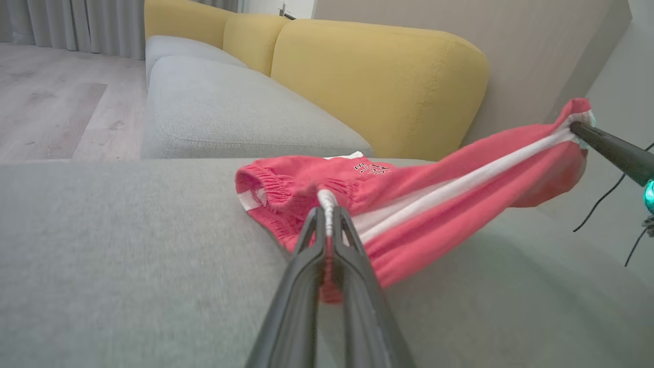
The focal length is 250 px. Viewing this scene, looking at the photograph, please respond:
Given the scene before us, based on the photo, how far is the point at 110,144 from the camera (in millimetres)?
1000

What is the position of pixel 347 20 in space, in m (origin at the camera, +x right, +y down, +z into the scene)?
(0.112, -0.979, 1.373)

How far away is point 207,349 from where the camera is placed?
0.417 ft

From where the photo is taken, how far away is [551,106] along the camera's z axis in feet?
2.23

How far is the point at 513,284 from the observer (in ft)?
0.81

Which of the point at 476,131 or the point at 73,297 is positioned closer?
the point at 73,297

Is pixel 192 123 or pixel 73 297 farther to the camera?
pixel 192 123

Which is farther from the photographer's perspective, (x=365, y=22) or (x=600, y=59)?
(x=365, y=22)

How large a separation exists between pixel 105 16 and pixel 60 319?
353.6 cm

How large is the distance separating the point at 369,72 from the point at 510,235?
67.6 centimetres

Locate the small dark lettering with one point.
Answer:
(372,167)

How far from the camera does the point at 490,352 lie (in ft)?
0.57

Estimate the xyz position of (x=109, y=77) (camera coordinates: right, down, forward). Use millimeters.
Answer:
(-1624, -882, 1789)

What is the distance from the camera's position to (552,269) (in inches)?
11.75

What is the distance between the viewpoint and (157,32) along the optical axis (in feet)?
6.76

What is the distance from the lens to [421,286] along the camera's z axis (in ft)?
0.68

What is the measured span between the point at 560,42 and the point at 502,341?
0.87 metres

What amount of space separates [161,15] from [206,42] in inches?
14.99
